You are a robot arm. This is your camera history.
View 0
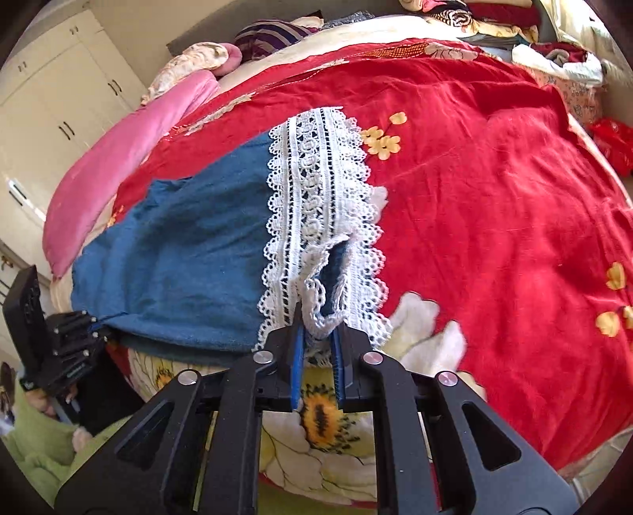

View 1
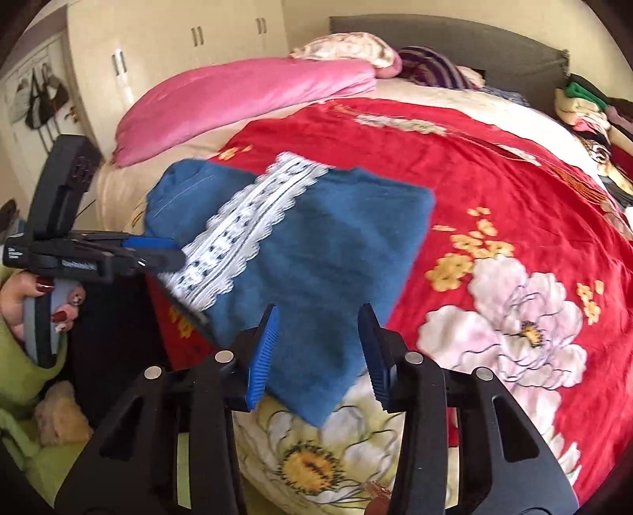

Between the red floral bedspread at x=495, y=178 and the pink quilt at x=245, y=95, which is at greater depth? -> the pink quilt
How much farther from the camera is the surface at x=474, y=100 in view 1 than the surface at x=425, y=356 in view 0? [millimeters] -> 714 millimetres
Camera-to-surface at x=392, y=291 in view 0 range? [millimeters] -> about 129 millimetres
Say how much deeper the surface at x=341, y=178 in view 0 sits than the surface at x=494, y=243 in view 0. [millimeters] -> about 46 millimetres
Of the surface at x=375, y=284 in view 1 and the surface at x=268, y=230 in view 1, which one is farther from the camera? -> the surface at x=268, y=230 in view 1
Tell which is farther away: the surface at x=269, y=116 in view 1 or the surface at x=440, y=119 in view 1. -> the surface at x=269, y=116 in view 1
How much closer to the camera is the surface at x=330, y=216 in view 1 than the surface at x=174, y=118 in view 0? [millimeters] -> 528 millimetres
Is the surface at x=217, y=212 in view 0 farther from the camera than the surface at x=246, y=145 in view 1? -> no
